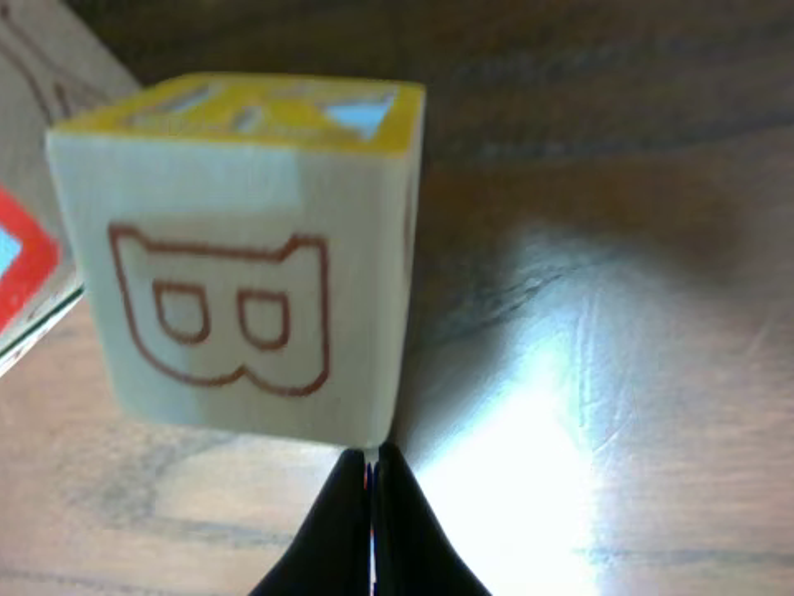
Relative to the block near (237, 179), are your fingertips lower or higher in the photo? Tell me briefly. The fingertips are lower in the photo.
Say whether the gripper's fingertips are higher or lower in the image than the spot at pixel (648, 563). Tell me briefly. In the image, the gripper's fingertips appear higher than the spot at pixel (648, 563).
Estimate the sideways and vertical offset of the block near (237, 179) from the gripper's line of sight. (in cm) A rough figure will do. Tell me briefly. Approximately 1 cm left and 6 cm up.
